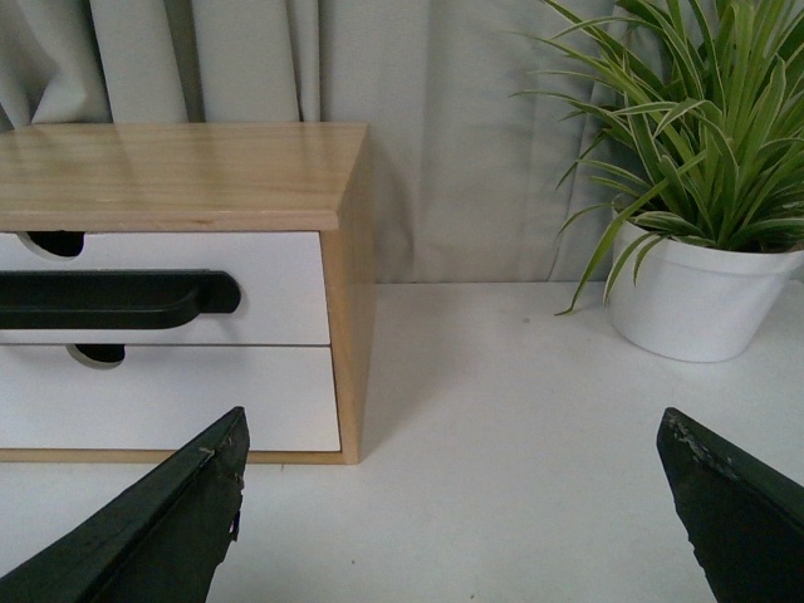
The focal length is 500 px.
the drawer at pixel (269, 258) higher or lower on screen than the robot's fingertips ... higher
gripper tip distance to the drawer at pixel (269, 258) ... 223 mm
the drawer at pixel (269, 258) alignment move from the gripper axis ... left by 88 mm; down by 55 mm
